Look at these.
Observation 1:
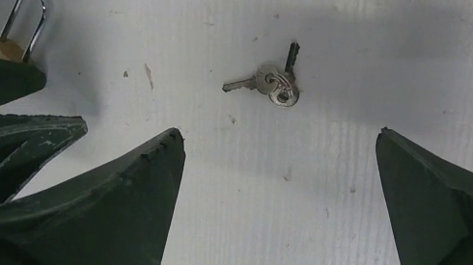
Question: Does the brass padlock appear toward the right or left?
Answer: left

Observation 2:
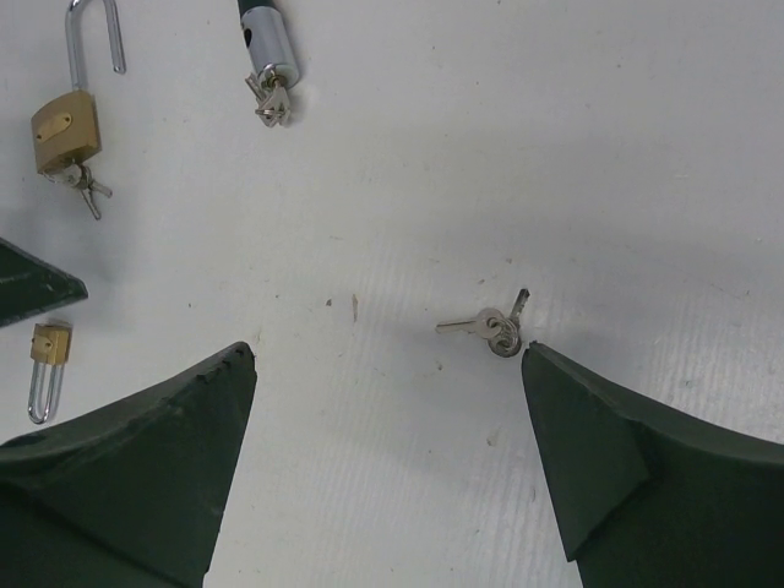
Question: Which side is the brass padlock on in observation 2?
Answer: left

